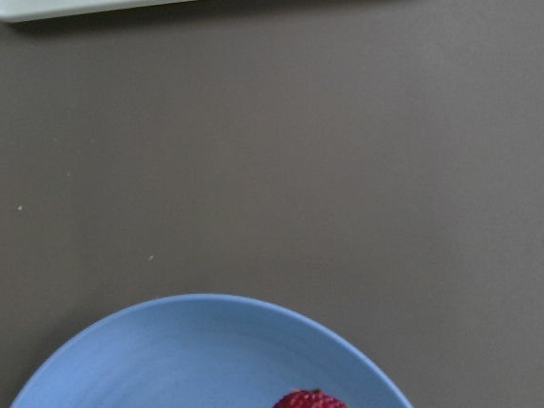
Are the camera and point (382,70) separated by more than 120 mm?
Yes
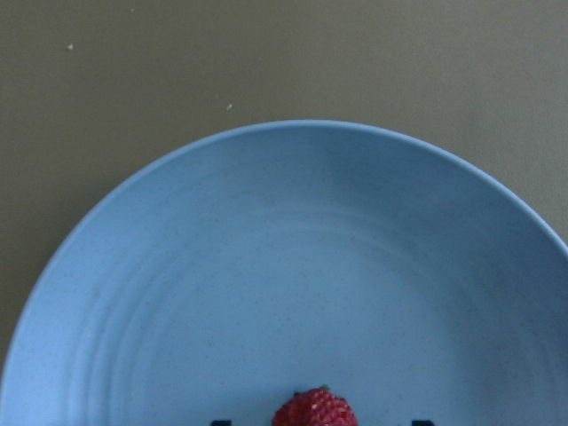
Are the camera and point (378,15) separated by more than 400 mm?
No
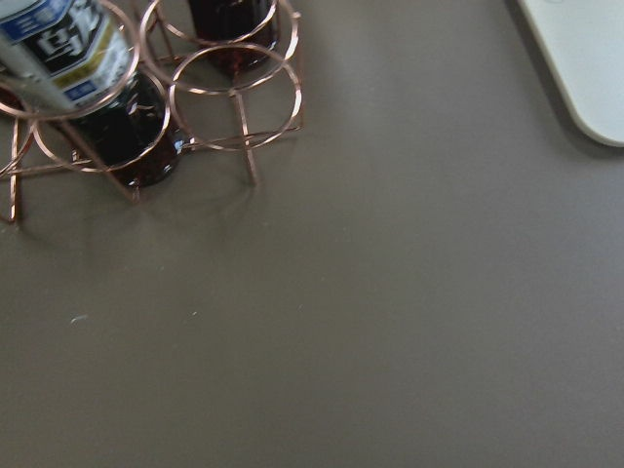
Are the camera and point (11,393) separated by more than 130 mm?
Yes
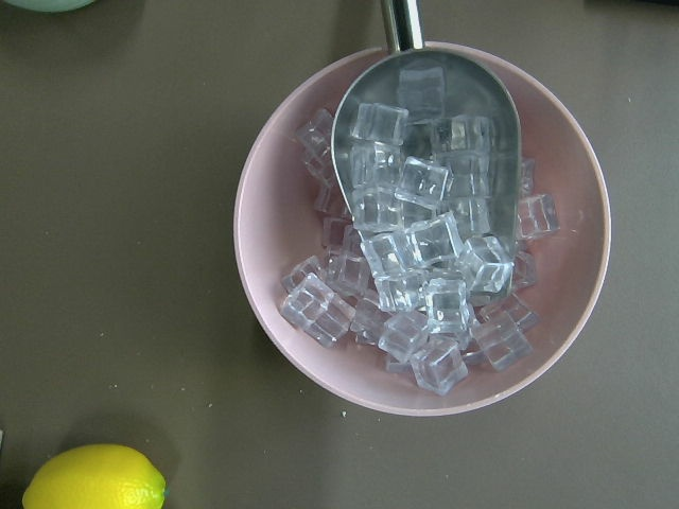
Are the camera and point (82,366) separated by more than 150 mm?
Yes
